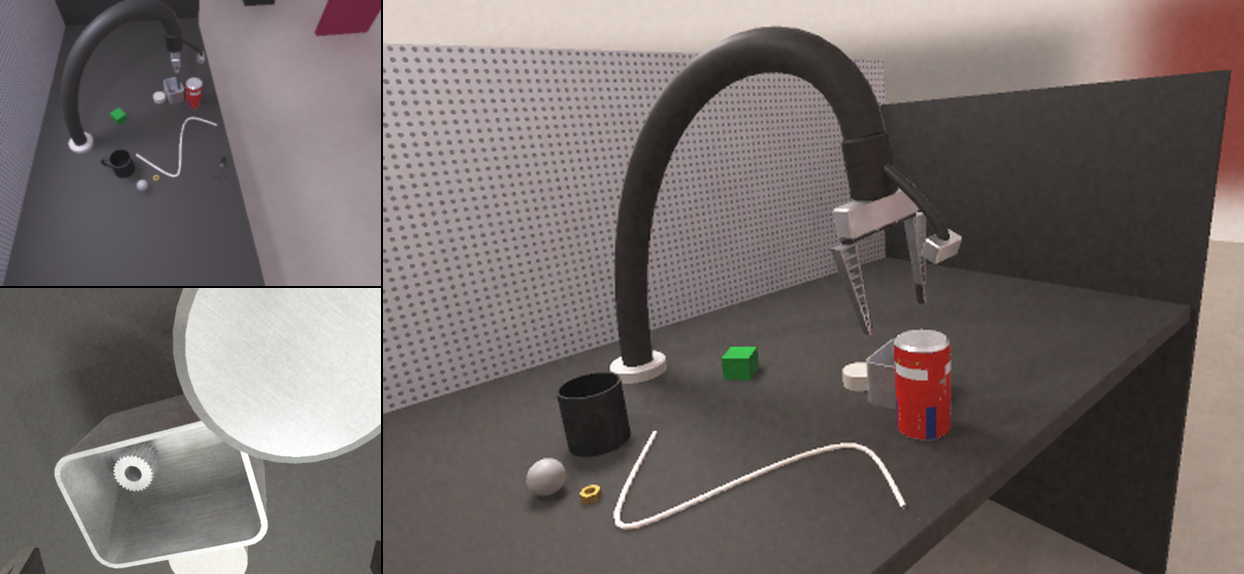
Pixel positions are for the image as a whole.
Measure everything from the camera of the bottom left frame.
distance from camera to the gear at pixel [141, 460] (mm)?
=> Its depth is about 225 millimetres.
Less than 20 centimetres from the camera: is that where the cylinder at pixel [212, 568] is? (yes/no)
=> No.
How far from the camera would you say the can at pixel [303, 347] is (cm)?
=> It's 9.6 centimetres away.
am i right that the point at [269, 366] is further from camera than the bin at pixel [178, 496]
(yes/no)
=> No.
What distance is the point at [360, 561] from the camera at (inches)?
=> Its depth is about 10.1 inches.
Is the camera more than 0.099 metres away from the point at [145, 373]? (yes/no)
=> Yes.
